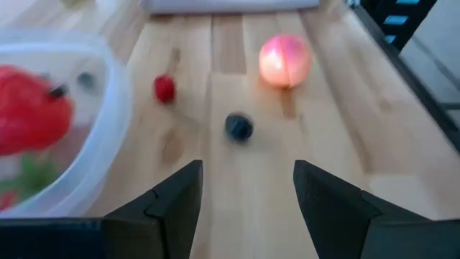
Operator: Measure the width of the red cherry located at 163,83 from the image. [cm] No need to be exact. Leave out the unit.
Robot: 2
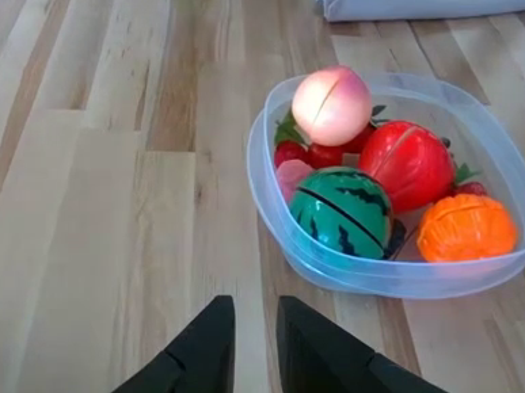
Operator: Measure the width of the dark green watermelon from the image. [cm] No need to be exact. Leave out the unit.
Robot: 6
